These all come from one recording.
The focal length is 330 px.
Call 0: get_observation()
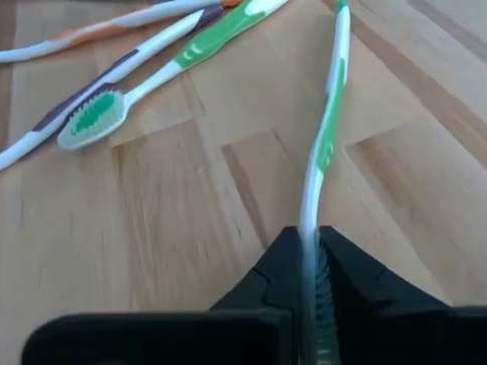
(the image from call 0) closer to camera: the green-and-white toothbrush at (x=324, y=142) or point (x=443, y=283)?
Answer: Point (x=443, y=283).
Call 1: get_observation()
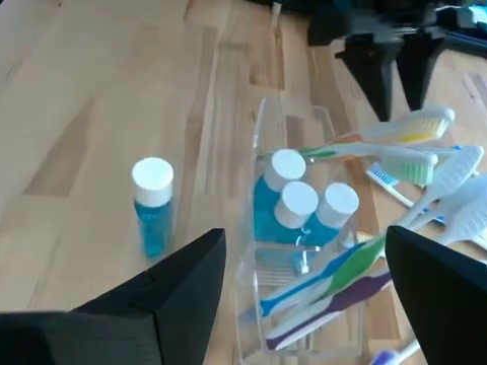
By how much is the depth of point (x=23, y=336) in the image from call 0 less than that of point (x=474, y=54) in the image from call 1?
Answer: 420 mm.
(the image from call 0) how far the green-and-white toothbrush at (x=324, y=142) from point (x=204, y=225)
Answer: 48 mm.
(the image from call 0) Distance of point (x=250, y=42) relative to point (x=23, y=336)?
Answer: 134 mm.
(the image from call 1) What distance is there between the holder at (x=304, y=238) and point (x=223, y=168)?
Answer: 135 mm.
